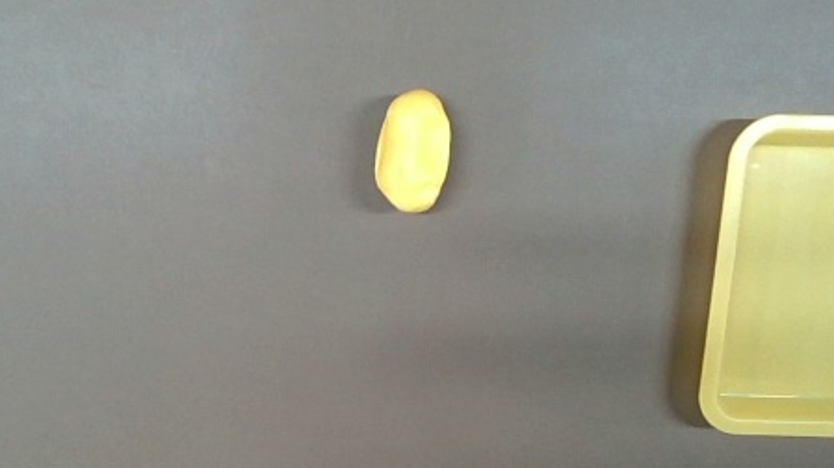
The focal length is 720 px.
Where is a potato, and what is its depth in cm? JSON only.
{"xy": [413, 155], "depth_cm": 53.9}
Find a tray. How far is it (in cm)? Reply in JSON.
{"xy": [717, 279], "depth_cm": 58.1}
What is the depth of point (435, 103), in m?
0.54
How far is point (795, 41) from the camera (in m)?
0.56
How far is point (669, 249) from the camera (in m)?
0.59
